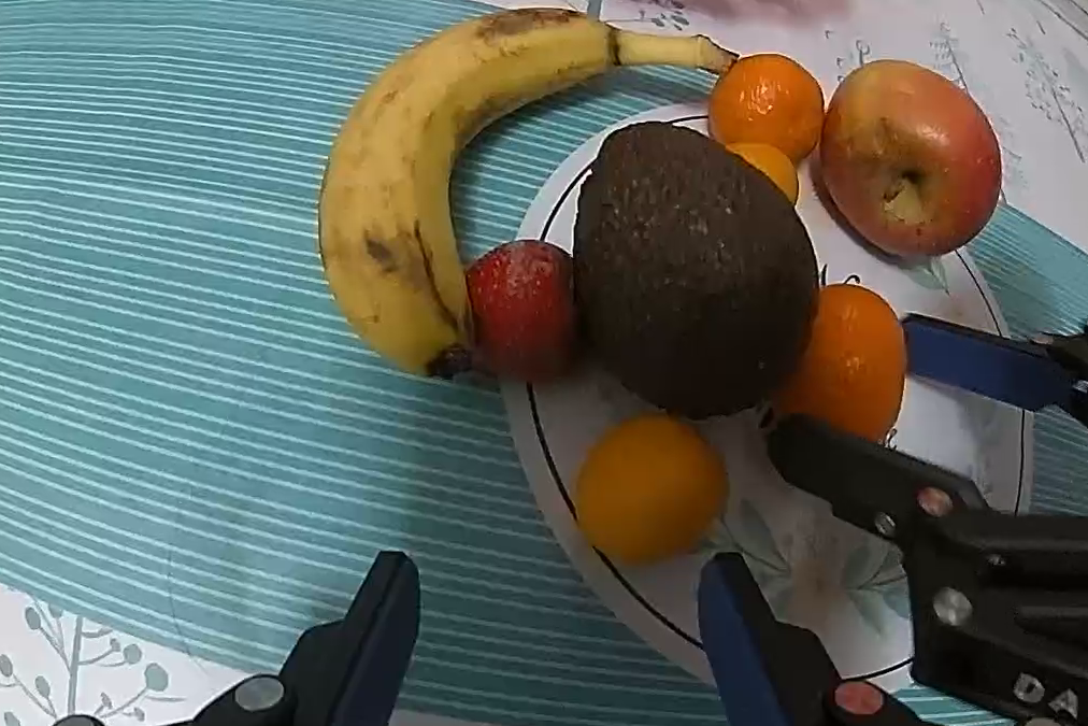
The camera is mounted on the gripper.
front-most of the white plate located at (825, 573), the strawberry located at (520, 287) ... strawberry
true width of the strawberry located at (520, 287) (millimeters) ... 22
the strawberry located at (520, 287) length (millimeters) ... 31
Euclidean distance the banana located at (389, 247) to the strawberry located at (520, 287) (millimeters) ... 30
